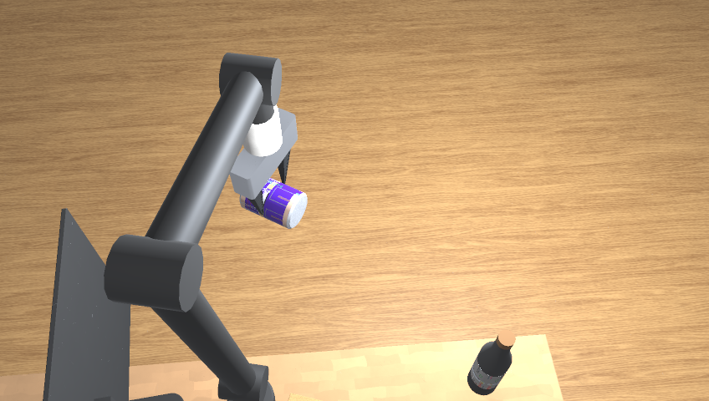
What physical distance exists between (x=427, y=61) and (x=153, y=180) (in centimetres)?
125.0

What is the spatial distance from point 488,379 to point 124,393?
66.7 cm

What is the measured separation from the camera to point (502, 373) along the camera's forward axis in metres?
1.121

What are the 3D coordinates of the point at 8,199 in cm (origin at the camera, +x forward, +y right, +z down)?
(223.3, -125.8, -0.5)

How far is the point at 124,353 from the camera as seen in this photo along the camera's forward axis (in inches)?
44.86

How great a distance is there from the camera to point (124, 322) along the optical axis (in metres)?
1.163

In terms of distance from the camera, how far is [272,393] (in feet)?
3.918

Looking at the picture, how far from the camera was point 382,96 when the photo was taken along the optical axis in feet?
8.357

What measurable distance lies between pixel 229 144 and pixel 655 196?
1.986 m

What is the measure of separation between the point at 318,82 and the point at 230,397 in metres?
1.726

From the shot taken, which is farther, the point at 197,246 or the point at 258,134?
the point at 258,134

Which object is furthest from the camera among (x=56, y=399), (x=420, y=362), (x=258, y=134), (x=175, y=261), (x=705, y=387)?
(x=705, y=387)

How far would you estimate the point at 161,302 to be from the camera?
598 millimetres

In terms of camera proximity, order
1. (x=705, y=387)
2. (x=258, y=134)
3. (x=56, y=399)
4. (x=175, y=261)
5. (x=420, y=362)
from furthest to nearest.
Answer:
(x=705, y=387)
(x=420, y=362)
(x=258, y=134)
(x=56, y=399)
(x=175, y=261)

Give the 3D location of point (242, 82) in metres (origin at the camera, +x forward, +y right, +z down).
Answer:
(0.842, -0.153, -0.162)

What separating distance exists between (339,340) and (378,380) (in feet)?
2.348

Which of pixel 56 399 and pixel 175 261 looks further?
pixel 56 399

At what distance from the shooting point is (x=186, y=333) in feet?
2.392

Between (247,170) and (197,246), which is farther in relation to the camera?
(247,170)

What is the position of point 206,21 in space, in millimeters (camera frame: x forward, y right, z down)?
(2795, -672, -817)

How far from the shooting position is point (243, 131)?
79.3 centimetres

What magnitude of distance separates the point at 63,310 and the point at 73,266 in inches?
3.49

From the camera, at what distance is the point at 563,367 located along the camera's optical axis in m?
1.910
